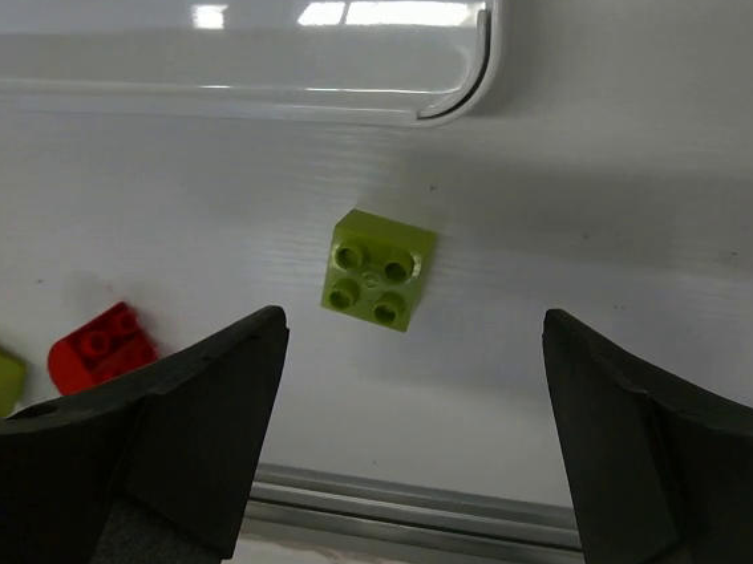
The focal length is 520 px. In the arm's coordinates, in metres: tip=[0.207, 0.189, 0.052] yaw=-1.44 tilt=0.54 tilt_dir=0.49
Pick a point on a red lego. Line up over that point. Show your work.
Red lego: at (109, 347)
Going straight down, the gripper lands at: (441, 265)
Error right in the picture ≈ -0.130 m
Error up in the picture ≈ -0.036 m
Picture right, in the arm's axes = (cos(yaw), sin(yaw)) = (cos(-1.44), sin(-1.44)) = (0.130, -0.991)
Picture up, in the arm's axes = (-sin(yaw), cos(yaw)) = (0.991, 0.130)
Move = error right × picture right + error up × picture up = -0.130 × (0.130, -0.991) + (-0.036) × (0.991, 0.130) = (-0.053, 0.124) m
New position = tip + move = (0.207, 0.189) + (-0.053, 0.124) = (0.154, 0.313) m
Distance to move = √((-0.053)² + 0.124²) = 0.135 m
Lined up to begin with (within 0.02 m)? 0.135 ≥ 0.02, so no
